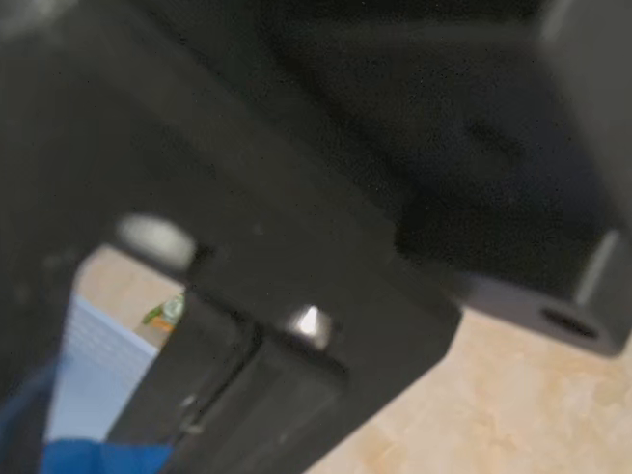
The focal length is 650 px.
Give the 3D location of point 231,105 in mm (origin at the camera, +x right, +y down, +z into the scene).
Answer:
(-7, -9, 57)

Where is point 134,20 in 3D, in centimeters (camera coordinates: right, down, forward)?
(-1.2, -1.3, 5.1)

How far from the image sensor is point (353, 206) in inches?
2.68

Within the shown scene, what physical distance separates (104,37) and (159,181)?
1.1 cm

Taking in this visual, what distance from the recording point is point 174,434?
8.9 cm

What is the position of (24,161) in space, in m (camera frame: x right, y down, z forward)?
(-0.020, -0.004, 0.050)

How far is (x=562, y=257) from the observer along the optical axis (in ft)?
0.200

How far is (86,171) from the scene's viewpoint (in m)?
0.053

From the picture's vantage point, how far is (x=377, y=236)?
0.230 feet

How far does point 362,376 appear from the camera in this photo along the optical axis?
0.264 feet

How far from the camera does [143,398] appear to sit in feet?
0.315

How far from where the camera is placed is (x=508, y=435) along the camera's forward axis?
45.8 cm

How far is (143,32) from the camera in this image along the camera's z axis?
0.052m
